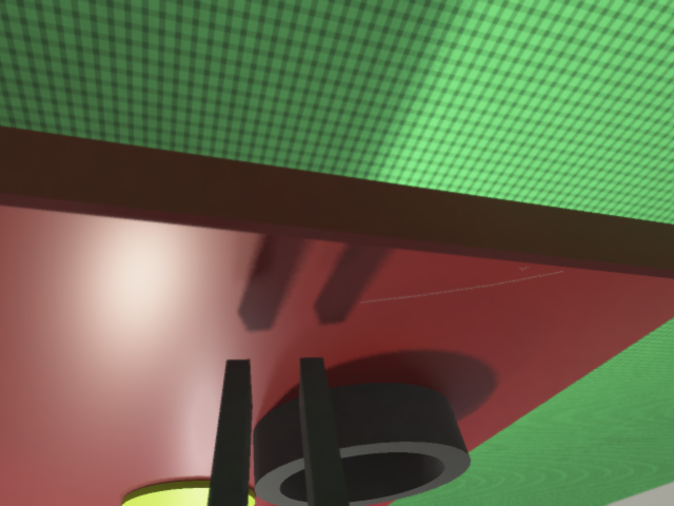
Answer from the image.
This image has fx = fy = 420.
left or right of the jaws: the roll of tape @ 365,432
right
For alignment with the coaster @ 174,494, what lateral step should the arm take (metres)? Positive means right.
-0.061
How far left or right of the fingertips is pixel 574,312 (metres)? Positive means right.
+0.105
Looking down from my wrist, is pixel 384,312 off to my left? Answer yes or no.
No.
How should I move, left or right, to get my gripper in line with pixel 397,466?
right
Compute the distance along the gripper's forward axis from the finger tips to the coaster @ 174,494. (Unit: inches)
2.5
